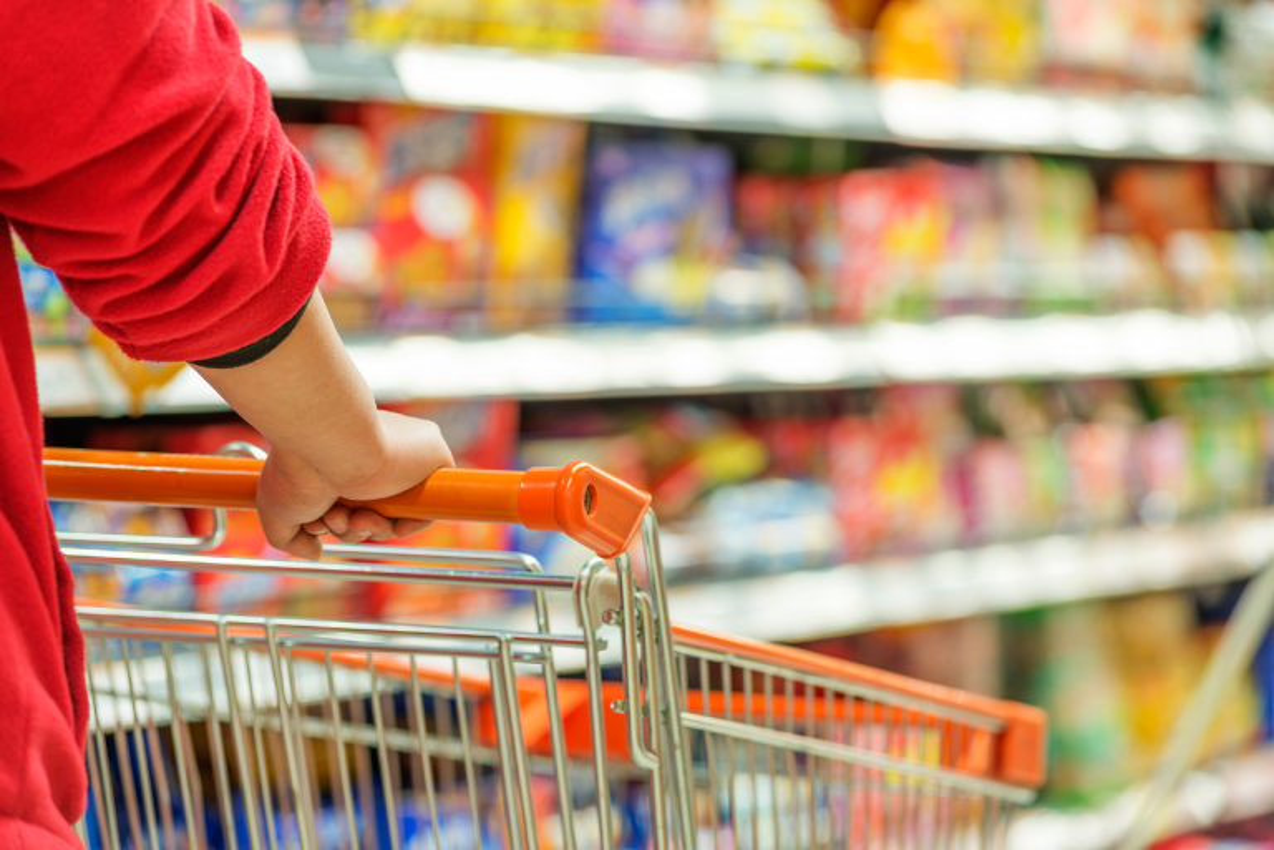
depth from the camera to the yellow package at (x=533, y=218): 2.02 m
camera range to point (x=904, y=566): 2.29 m
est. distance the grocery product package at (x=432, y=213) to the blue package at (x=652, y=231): 0.30 m
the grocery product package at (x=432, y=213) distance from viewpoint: 1.93 m
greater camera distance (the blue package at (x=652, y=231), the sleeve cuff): the blue package
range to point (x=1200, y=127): 2.47 m
